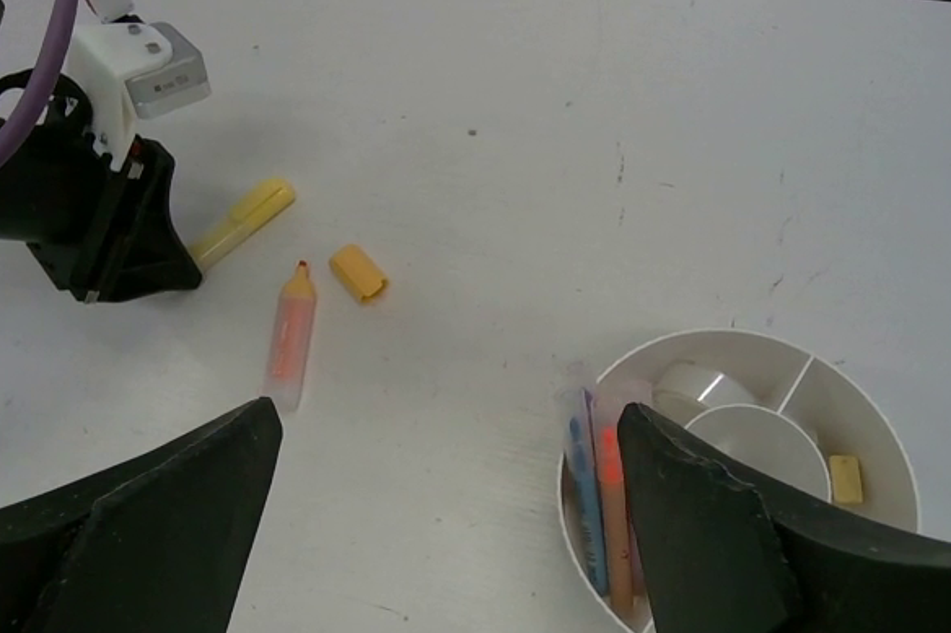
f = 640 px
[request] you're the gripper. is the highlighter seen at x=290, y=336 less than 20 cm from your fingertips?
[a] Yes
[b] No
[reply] b
